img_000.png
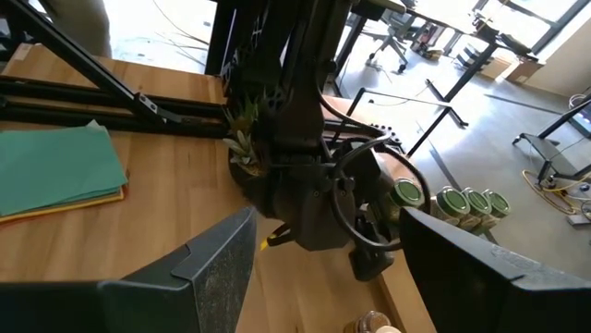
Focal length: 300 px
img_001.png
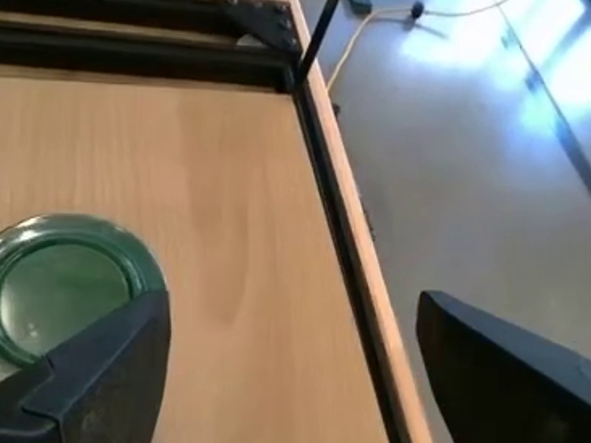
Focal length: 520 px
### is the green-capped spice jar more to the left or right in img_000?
Right.

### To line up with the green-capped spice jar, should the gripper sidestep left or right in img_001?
Left.

